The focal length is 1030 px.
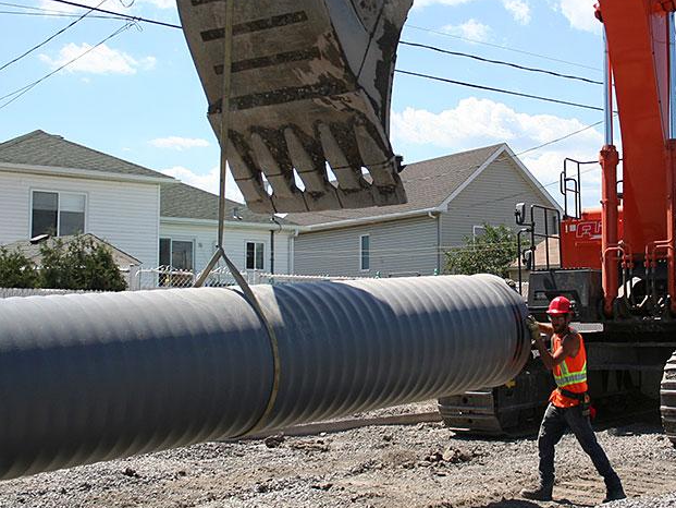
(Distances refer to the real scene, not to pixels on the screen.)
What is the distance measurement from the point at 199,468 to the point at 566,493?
3.84 metres

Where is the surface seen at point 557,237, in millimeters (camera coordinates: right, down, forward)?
(2973, -227, 13735)

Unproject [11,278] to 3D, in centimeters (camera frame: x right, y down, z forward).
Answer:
(-604, 44, 1976)

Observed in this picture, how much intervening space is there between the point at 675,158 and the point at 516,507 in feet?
19.0

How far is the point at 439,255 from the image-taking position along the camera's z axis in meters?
33.6

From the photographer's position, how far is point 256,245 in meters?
35.4

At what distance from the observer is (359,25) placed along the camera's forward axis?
680cm

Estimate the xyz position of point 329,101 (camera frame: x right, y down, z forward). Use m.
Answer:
(-0.06, -1.00, 6.79)

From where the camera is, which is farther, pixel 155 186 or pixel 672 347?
pixel 155 186

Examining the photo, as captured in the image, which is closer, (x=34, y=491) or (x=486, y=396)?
(x=34, y=491)

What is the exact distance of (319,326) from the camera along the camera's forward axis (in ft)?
22.0

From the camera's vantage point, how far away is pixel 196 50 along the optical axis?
23.5ft

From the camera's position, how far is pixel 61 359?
5.69 metres

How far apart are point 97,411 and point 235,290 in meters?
1.28

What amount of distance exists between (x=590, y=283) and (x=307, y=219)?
2633 centimetres

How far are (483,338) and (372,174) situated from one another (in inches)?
72.0

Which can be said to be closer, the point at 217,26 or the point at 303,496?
the point at 217,26

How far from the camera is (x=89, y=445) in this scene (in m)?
5.90

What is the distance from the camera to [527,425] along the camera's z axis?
41.8 feet

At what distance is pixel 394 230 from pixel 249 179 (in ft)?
92.3

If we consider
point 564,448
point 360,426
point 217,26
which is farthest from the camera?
point 360,426

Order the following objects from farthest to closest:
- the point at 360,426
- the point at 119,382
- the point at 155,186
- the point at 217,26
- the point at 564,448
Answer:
the point at 155,186
the point at 360,426
the point at 564,448
the point at 217,26
the point at 119,382

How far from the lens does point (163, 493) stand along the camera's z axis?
9532mm
